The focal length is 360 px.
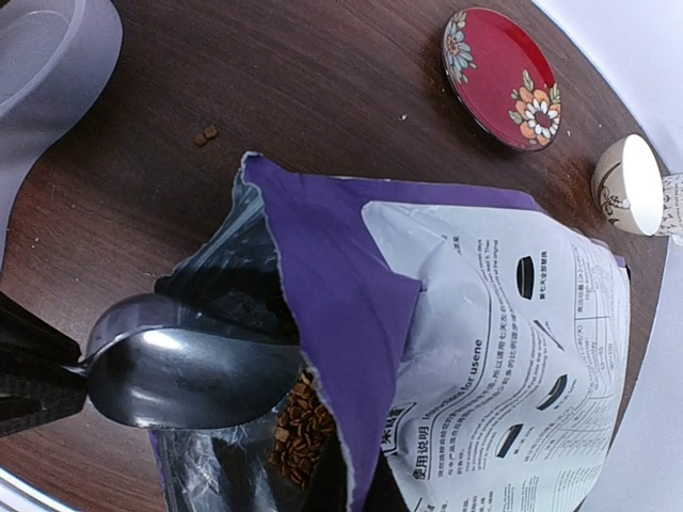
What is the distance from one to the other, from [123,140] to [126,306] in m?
0.158

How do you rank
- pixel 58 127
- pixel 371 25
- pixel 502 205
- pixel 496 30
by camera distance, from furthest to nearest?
pixel 496 30 > pixel 371 25 > pixel 58 127 > pixel 502 205

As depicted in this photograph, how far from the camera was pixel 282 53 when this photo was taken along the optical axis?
9.74 inches

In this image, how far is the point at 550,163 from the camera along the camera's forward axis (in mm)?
337

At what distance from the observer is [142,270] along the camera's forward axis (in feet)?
0.705

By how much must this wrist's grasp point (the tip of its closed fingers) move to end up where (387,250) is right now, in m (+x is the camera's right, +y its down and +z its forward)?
(0.012, -0.056, 0.028)

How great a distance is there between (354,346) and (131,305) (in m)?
0.087

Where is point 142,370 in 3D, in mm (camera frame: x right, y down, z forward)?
(-74, 43, 113)

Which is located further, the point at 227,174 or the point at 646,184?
the point at 646,184

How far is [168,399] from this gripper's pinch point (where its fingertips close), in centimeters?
8.0

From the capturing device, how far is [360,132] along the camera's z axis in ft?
0.876

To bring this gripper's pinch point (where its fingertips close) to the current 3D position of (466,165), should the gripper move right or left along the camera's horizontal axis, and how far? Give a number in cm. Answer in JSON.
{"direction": "right", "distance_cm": 10.3}

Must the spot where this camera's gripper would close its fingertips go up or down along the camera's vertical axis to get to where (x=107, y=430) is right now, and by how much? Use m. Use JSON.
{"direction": "down", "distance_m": 0.073}

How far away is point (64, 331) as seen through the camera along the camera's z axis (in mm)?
194

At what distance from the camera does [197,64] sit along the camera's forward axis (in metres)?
0.227

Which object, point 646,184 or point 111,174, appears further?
point 646,184

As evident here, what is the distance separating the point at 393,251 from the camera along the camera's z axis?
0.120 m

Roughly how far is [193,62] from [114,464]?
306 millimetres

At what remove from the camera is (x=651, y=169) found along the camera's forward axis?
0.323 metres

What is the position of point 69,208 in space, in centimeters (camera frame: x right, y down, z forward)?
(-19.0, -3.1, 19.7)

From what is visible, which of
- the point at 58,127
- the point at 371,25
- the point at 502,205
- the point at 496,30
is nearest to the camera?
the point at 502,205

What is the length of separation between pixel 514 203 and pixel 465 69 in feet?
0.710

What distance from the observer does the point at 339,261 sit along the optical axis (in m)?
0.091

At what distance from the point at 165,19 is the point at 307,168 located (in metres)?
0.170

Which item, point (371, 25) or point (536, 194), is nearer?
point (371, 25)

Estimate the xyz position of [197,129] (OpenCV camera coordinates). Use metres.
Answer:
(-0.104, -0.086, 0.228)

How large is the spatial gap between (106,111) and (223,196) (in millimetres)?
112
